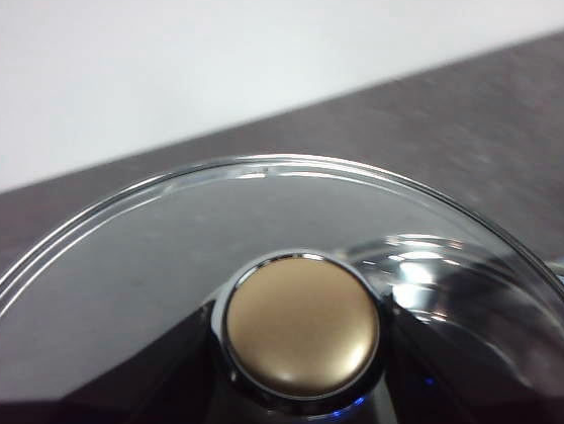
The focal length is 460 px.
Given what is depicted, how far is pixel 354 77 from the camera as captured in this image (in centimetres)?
81.1

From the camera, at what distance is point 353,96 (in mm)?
868

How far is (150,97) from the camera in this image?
719 mm

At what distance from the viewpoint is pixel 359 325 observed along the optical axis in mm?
103

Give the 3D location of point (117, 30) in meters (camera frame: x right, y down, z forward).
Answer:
(-0.225, -0.249, 0.649)

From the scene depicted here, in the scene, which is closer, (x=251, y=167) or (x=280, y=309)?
(x=280, y=309)

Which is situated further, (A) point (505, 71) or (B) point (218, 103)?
(A) point (505, 71)

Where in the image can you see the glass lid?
(171, 259)

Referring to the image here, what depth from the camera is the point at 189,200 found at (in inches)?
7.33

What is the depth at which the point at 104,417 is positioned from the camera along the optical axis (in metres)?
0.069

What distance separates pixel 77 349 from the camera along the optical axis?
0.158m

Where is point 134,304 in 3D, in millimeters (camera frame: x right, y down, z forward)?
(-52, 33, 166)

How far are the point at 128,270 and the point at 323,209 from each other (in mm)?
78

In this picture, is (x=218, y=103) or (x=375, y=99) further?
(x=375, y=99)

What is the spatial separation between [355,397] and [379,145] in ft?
2.218

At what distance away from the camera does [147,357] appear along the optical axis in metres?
0.095

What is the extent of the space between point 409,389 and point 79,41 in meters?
0.677

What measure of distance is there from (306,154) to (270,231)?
0.578 metres
